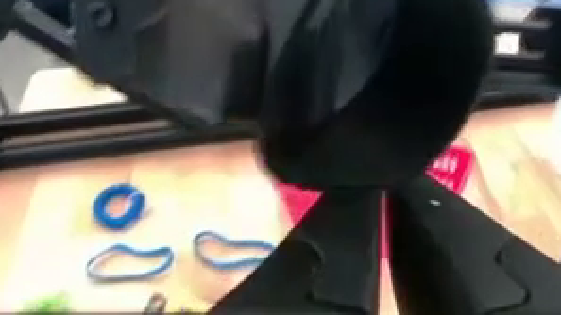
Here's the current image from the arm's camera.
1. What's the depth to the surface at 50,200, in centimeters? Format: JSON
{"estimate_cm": 62.1}
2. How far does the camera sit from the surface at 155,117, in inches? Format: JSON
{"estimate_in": 26.8}
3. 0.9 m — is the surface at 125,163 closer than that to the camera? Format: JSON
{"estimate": true}
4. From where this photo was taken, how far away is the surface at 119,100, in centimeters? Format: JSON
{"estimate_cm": 71.3}
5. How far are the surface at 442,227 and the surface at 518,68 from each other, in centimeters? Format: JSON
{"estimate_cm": 9.5}
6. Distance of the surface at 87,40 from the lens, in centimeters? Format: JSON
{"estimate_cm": 12.5}
